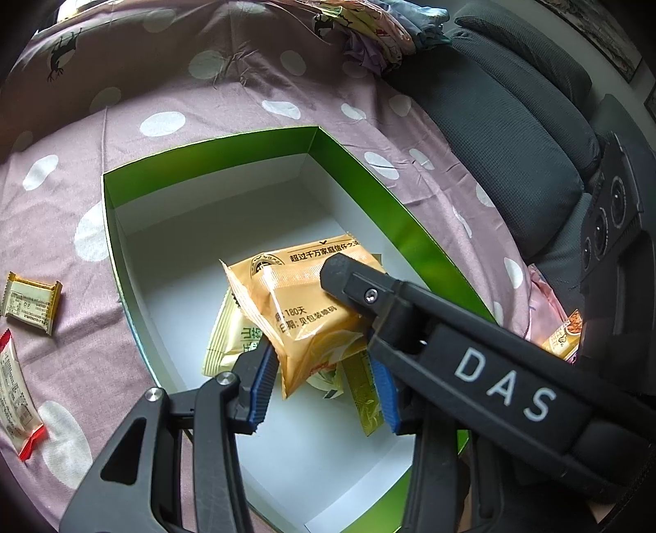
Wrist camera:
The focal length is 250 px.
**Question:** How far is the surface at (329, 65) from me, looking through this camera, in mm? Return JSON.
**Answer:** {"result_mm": 465}

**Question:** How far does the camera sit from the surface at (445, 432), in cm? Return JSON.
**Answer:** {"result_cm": 5.2}

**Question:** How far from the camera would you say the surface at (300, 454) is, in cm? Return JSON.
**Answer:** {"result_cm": 13.5}

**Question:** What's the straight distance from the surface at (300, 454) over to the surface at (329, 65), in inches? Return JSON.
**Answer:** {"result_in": 27.6}

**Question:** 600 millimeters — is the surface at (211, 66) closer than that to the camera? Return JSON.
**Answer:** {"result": true}

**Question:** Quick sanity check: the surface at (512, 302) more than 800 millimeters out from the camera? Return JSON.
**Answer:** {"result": false}

